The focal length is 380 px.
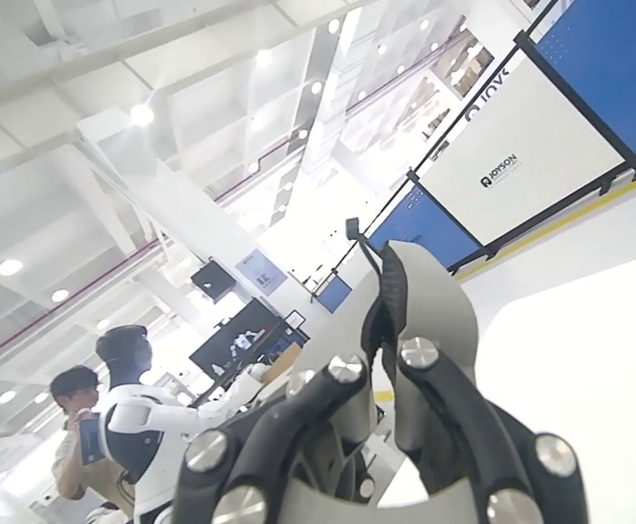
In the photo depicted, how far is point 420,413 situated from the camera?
83mm

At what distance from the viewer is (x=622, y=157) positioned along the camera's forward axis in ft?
5.883

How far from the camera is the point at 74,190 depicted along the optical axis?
188.45 inches

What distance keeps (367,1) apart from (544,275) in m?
4.725

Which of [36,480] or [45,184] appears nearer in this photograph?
[45,184]

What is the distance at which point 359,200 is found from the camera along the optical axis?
6.437m

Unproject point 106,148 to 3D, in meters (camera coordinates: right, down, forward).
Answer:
(-1.872, -1.041, 3.796)

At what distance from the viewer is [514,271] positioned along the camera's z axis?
7.490ft

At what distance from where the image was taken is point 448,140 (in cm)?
259.1

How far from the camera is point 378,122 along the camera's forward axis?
20.760 feet

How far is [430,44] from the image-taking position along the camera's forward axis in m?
6.049

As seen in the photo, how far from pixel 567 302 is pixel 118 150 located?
4.288 m

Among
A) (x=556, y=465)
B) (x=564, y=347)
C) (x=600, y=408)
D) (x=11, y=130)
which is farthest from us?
(x=11, y=130)

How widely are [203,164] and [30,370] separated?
3816 millimetres

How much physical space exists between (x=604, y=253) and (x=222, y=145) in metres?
5.233

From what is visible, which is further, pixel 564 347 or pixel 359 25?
pixel 359 25

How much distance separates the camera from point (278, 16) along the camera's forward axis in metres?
4.423

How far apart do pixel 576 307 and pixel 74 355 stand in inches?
279.24

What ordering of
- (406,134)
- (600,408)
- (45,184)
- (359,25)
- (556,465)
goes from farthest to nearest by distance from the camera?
(406,134), (359,25), (45,184), (600,408), (556,465)

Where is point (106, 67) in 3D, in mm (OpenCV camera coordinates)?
(-1876, -1794, 3831)

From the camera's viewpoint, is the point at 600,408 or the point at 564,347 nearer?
the point at 600,408

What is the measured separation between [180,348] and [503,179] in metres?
5.238

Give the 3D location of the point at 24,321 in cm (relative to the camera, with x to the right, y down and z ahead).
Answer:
(-371.9, 80.8, 548.6)
